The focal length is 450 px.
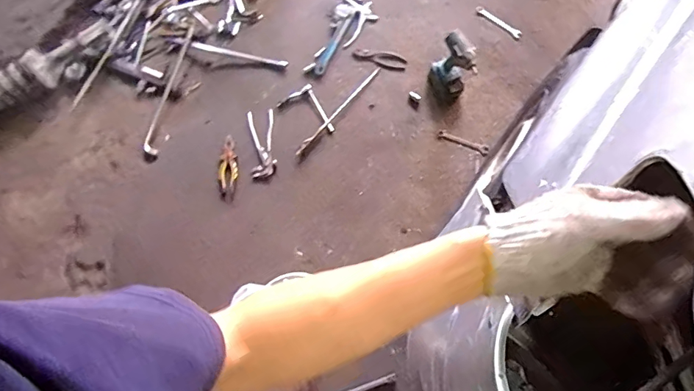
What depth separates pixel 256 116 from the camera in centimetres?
164.6

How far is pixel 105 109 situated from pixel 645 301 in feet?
5.78

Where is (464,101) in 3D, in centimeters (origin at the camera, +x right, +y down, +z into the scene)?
(42.9, -34.3, 165.3)

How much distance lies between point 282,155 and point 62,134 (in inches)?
31.94

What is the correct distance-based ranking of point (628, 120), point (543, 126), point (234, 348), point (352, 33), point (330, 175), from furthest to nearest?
point (352, 33) > point (330, 175) > point (543, 126) > point (628, 120) > point (234, 348)

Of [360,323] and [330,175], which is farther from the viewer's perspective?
[330,175]

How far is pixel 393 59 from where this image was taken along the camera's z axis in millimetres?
1737

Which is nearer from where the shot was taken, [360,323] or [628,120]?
[360,323]

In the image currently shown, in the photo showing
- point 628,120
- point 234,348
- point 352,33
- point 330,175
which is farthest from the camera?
point 352,33

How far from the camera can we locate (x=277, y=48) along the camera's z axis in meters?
1.79

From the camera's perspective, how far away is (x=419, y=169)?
1589 millimetres

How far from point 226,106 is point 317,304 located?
56.46 inches

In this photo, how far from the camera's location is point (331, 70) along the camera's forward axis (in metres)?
1.71

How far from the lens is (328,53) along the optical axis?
1.75 meters

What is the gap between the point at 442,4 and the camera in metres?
1.86

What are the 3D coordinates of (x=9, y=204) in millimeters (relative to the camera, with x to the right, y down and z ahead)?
(-1156, 32, 1559)

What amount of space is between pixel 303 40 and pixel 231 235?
2.657ft

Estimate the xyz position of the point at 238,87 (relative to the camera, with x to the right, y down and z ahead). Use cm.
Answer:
(-40.0, -40.0, 167.9)

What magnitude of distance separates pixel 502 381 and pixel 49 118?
1.77 meters

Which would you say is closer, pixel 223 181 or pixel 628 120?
pixel 628 120

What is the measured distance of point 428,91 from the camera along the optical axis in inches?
65.42

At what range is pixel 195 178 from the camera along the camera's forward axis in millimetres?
1623

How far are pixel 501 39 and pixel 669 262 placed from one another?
161.0 centimetres
